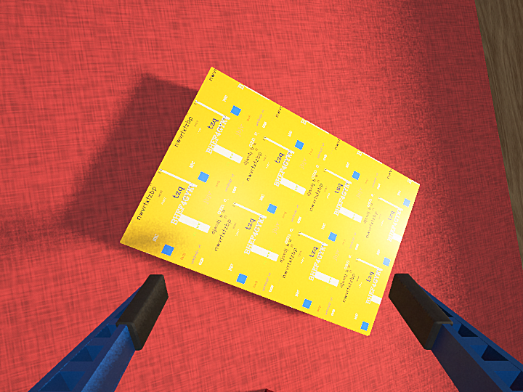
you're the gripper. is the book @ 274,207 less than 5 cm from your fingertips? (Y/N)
N
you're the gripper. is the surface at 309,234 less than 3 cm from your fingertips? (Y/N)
N
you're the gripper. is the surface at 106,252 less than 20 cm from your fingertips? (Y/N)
Y
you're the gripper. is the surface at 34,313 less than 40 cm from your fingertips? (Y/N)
Y
